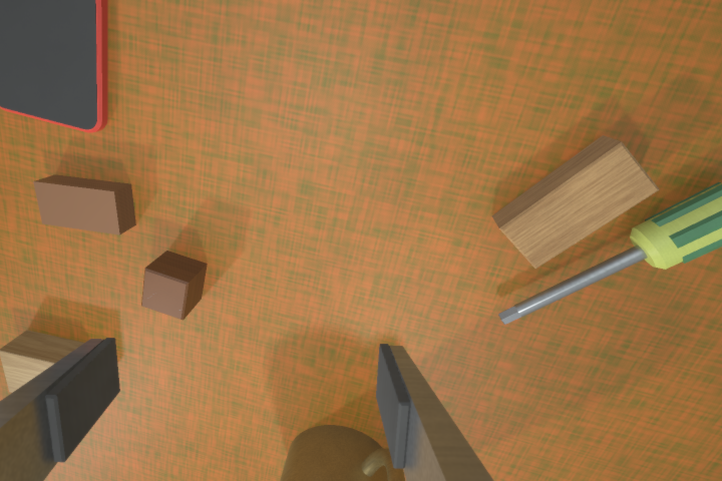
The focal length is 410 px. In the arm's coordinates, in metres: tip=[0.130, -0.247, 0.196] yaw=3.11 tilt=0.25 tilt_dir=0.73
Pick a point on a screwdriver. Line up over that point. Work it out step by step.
Screwdriver: at (659, 242)
Spot straight below the gripper: (328, 207)
Offset right in the image: about 0.159 m
Offset up in the image: about 0.005 m, ignoring height (the point only appears below the landing spot because of the viewpoint)
Image right, in the arm's axes = (cos(yaw), sin(yaw)) = (cos(3.11), sin(3.11)) = (-1.000, 0.032)
Image up, in the arm's axes = (-sin(yaw), cos(yaw)) = (-0.032, -1.000)
Move = offset right * image right + offset up * image up = 0.159 * (-1.000, 0.032) + 0.005 * (-0.032, -1.000) = (-0.159, 0.000) m
Goal = tip + move = (0.130, -0.247) + (-0.159, 0.000) = (-0.029, -0.247) m
Distance to move = sqrt((-0.159)^2 + 0.000^2) = 0.159 m
Lined up already (within 0.02 m)? 0.159 >= 0.02, so no
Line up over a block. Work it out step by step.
Block: at (173, 285)
Spot straight below the gripper: (328, 207)
Offset right in the image: about -0.087 m
Offset up in the image: about -0.047 m
Image right, in the arm's axes = (cos(yaw), sin(yaw)) = (cos(3.11), sin(3.11)) = (-1.000, 0.032)
Image up, in the arm's axes = (-sin(yaw), cos(yaw)) = (-0.032, -1.000)
Move = offset right * image right + offset up * image up = -0.087 * (-1.000, 0.032) + (-0.047) * (-0.032, -1.000) = (0.089, 0.044) m
Goal = tip + move = (0.130, -0.247) + (0.089, 0.044) = (0.219, -0.203) m
Distance to move = sqrt(0.089^2 + 0.044^2) = 0.099 m
Lined up already (within 0.02 m)? 0.099 >= 0.02, so no
